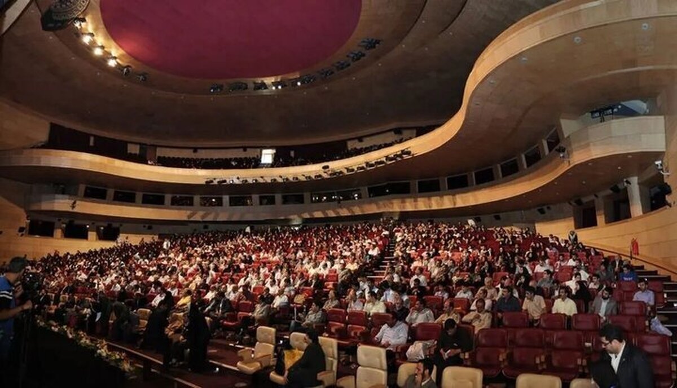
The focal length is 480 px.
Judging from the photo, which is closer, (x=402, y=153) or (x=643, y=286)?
(x=643, y=286)

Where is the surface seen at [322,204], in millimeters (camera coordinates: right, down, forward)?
(-1022, 687, 31625)

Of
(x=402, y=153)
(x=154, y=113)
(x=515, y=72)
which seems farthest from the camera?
(x=154, y=113)

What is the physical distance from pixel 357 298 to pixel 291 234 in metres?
15.2

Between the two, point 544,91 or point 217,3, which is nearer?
point 544,91

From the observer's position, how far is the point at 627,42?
33.9ft

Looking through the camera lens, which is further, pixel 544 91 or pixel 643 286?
pixel 544 91

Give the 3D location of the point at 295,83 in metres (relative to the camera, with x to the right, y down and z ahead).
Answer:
(-2.22, -5.78, 25.03)

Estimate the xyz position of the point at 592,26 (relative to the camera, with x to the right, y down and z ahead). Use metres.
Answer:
(5.27, -3.49, 9.98)

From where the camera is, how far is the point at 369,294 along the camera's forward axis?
376 inches

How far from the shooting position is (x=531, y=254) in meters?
13.1

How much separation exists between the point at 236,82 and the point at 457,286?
60.7ft

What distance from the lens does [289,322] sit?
33.5ft

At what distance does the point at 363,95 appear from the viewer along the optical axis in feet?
87.1

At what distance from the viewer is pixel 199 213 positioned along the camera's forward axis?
32562 millimetres

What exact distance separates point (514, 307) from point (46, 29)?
1883 cm

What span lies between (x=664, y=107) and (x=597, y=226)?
6.25 metres

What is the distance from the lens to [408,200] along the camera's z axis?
27.6m

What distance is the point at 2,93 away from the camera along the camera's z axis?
80.2ft

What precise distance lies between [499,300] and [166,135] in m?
29.7

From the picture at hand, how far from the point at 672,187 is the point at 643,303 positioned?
5.47m

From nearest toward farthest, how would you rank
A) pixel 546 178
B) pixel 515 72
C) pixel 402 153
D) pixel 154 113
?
pixel 515 72 → pixel 546 178 → pixel 402 153 → pixel 154 113

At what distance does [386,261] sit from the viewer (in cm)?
1620
